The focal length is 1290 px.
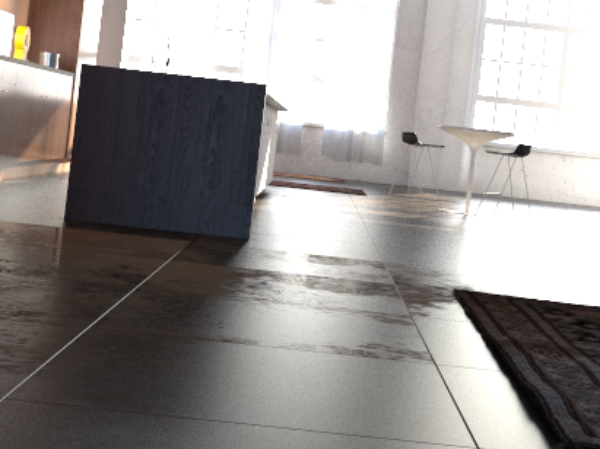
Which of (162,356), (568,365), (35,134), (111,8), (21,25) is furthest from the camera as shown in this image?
(111,8)

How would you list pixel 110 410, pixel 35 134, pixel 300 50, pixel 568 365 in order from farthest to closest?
pixel 300 50 → pixel 35 134 → pixel 568 365 → pixel 110 410

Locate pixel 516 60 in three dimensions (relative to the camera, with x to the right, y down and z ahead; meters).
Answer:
(3.69, -2.80, 21.80)

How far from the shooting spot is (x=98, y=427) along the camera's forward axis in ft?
9.38

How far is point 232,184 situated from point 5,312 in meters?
3.80

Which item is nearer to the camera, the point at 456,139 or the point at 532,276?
the point at 532,276

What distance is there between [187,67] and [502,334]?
56.4ft

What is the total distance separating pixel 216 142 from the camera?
7959 millimetres

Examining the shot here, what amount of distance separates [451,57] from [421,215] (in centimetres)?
905

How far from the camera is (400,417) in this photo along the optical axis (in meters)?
3.28

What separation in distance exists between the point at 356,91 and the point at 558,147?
3603 mm

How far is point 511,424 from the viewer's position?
3.33 meters

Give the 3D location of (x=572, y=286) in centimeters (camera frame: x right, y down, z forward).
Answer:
(153, 35, 720)

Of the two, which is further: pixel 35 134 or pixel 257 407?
pixel 35 134

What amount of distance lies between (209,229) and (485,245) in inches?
100

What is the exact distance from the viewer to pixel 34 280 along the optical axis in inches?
201

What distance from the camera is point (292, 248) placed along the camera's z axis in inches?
302

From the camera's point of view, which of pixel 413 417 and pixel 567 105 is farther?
pixel 567 105

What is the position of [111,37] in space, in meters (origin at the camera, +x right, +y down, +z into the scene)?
(-2.73, -2.73, 18.75)

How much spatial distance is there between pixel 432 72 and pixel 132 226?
14032 millimetres

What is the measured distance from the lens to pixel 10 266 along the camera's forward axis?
547 cm

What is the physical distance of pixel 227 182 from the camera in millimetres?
7975

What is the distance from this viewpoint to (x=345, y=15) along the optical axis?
2150 cm
